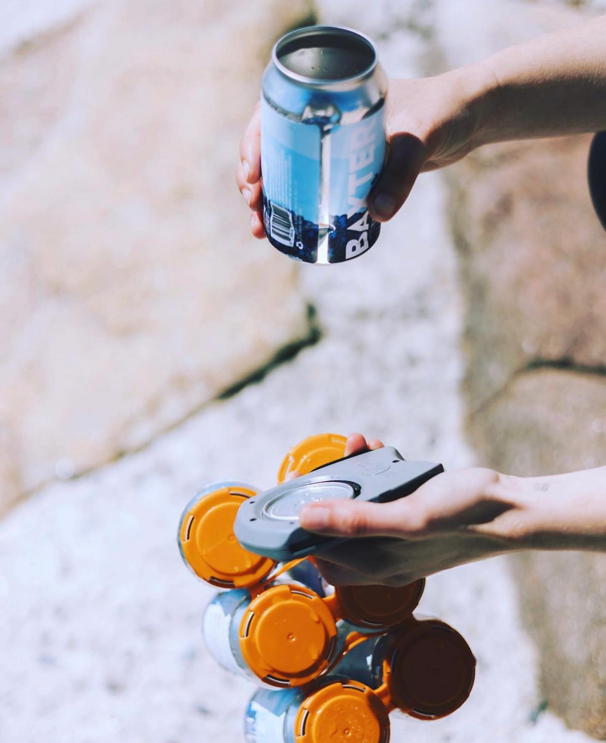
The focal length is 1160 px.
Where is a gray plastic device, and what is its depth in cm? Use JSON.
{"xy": [325, 484], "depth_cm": 67.3}
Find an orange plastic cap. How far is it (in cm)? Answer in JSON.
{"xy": [287, 635], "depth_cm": 67.5}
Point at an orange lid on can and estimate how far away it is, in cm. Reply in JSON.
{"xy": [220, 540], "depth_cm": 71.7}
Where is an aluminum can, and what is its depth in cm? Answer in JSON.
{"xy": [321, 144], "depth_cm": 60.8}
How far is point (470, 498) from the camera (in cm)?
64.8
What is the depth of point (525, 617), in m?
0.931
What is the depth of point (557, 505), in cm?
65.7
